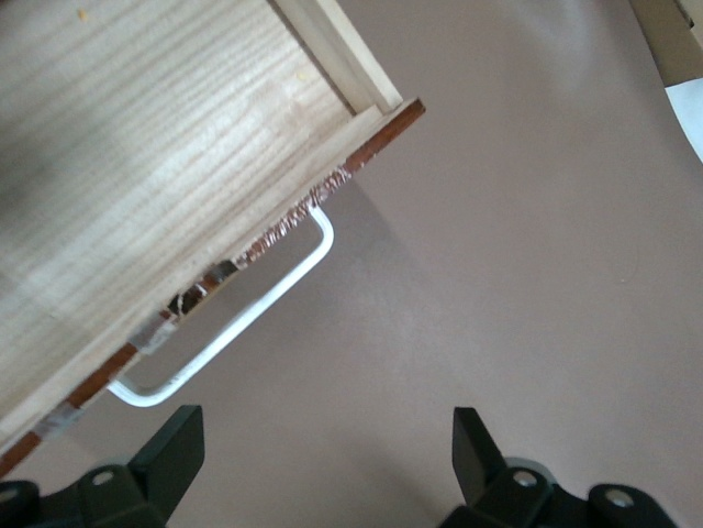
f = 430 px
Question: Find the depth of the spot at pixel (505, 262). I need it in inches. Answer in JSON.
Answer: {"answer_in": 19.0}

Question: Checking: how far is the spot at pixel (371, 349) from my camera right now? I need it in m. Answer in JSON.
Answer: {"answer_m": 0.448}

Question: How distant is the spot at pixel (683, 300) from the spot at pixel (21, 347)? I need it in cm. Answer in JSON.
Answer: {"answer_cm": 71.1}

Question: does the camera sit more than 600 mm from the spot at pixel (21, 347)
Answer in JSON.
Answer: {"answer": false}

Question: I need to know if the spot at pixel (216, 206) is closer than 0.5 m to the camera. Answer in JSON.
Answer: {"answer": true}

